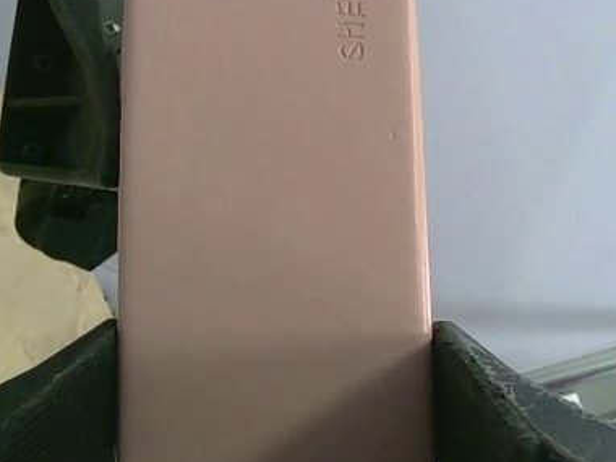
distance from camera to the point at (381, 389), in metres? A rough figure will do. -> Its depth is about 0.12 m.
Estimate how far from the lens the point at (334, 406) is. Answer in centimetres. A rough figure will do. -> The point at (334, 406) sits about 12 cm away.
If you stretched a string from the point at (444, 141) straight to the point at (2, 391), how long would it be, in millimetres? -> roughly 866 mm
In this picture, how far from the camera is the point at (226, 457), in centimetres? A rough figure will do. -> Its depth is about 12 cm.
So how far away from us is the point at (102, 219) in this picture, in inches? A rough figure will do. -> Estimated at 14 in.
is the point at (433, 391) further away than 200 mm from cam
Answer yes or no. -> No.
